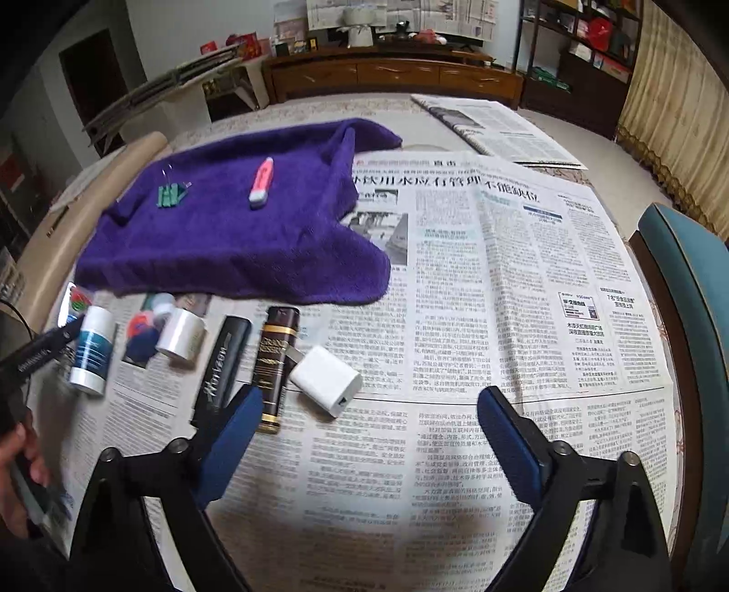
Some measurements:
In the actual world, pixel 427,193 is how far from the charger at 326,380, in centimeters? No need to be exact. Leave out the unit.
19
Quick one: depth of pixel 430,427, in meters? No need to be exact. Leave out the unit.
0.14
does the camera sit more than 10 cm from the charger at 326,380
yes
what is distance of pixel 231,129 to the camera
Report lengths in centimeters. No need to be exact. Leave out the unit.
39
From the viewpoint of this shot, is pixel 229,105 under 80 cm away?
no
